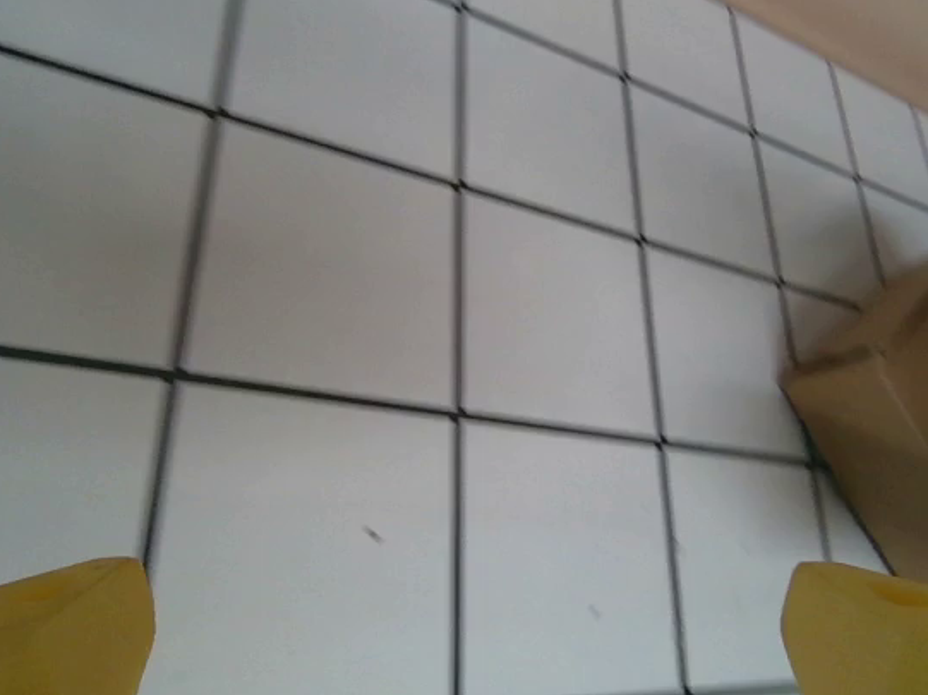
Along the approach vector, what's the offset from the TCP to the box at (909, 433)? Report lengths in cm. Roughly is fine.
19 centimeters.
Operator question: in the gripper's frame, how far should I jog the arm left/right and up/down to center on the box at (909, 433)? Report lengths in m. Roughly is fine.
Right: 0.20 meters, then down: 0.10 meters.
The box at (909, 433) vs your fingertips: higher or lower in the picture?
Higher.
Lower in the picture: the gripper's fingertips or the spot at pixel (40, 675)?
The spot at pixel (40, 675).
